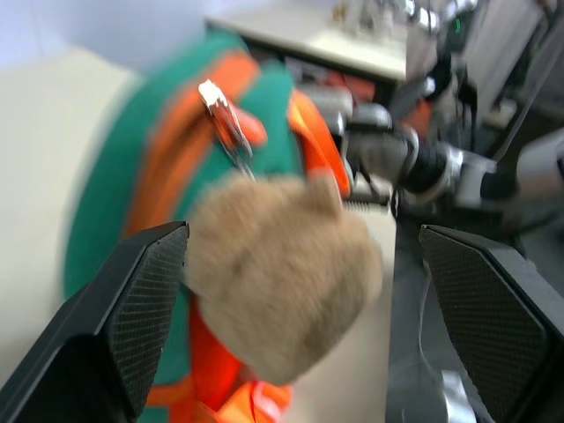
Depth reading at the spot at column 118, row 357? 6.1 cm
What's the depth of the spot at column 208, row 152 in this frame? 15.0 cm
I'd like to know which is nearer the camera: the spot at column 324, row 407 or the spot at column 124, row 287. The spot at column 124, row 287
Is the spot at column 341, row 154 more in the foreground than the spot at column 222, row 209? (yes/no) No
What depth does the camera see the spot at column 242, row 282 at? 12.3 cm
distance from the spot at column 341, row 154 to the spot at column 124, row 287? 23.4 cm
